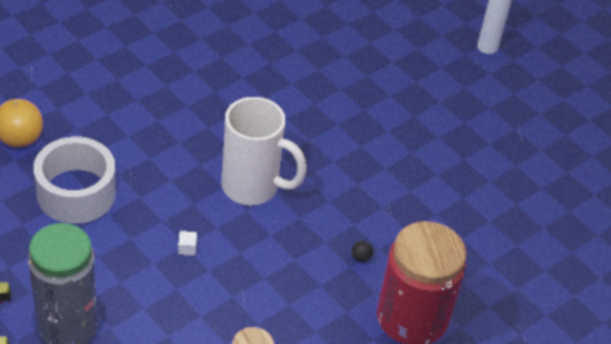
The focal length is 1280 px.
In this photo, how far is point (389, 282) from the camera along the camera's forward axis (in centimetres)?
138.1

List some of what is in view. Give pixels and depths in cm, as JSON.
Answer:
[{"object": "jar", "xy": [64, 285], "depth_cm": 129.0}, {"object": "mug", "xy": [256, 157], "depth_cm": 148.2}]

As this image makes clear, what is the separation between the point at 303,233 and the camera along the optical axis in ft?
4.996

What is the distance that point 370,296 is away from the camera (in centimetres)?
146.9

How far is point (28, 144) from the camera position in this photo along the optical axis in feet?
5.125

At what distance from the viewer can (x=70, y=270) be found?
4.196 ft
